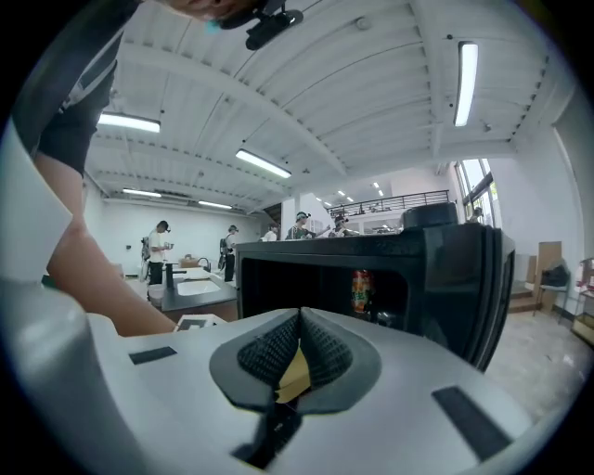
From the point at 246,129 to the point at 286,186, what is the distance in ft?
8.852

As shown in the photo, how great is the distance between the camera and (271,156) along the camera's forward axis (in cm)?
322.8

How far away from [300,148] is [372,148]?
1723mm

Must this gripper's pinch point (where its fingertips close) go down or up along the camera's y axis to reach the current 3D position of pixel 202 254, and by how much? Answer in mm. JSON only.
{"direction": "down", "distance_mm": 732}

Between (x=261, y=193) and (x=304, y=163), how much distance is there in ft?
8.478

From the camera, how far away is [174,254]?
15.712 ft

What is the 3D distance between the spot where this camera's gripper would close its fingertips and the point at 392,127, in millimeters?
3460

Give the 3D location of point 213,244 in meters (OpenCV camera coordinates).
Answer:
(-3.814, 0.341, 5.668)

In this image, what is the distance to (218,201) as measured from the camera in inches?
215.45

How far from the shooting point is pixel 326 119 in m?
2.105

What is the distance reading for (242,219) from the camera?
623.4 centimetres

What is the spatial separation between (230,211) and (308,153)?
4.528 m

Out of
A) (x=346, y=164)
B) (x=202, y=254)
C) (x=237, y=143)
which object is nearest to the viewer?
(x=237, y=143)

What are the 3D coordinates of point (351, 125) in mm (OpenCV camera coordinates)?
(983, -2134, 2199)

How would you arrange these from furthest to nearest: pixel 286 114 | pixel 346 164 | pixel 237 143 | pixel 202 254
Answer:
pixel 202 254 → pixel 346 164 → pixel 237 143 → pixel 286 114

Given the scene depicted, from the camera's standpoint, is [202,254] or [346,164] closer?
[346,164]

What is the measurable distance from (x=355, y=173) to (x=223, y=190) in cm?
479.5

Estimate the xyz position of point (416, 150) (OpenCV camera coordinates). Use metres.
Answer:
(2.844, -2.110, 2.533)

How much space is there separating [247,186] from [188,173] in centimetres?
202.8

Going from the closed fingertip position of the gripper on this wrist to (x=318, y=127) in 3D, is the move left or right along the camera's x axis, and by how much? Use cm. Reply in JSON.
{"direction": "right", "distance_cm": 37.1}

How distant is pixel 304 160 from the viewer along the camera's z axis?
11.188ft

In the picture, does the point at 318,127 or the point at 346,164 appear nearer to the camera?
the point at 318,127

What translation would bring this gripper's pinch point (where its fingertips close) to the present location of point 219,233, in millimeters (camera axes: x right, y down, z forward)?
(-3603, -208, 5703)

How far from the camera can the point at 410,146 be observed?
2.436 m

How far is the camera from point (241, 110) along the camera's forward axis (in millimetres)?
1837

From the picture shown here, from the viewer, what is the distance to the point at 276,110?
1810mm

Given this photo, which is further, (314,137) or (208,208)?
(208,208)
